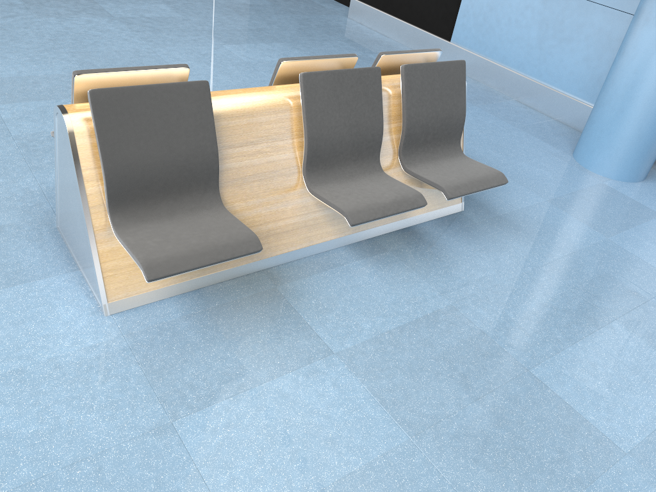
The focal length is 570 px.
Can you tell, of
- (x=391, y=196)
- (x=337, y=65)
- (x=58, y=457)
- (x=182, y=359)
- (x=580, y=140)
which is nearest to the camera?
(x=58, y=457)

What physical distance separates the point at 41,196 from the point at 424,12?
209 inches

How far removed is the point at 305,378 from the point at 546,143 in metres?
3.52

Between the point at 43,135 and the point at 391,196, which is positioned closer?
the point at 391,196

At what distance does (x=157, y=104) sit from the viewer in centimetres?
229

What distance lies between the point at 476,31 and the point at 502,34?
1.10ft

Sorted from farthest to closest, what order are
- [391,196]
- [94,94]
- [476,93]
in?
[476,93], [391,196], [94,94]

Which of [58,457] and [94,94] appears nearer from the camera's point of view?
[58,457]

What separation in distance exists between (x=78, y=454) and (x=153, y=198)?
103cm

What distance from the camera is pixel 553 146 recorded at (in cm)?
484

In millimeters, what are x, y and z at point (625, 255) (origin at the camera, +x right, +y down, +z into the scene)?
(1848, 58, 3529)

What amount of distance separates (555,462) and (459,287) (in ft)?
3.38

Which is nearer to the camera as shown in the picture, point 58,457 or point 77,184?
point 58,457

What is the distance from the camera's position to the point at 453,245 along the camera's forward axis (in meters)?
3.31

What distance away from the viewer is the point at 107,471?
73.4 inches

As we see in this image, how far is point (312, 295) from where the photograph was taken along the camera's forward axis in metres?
2.75

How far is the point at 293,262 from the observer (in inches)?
116

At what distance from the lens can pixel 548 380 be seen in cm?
253

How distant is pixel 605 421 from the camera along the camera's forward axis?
2378 millimetres

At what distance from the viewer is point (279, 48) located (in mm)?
5888

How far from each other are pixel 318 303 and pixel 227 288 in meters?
0.44

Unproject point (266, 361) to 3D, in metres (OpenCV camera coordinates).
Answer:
(-0.26, 0.48, 2.36)

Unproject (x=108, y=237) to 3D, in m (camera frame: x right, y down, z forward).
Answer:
(-0.91, -0.03, 2.36)
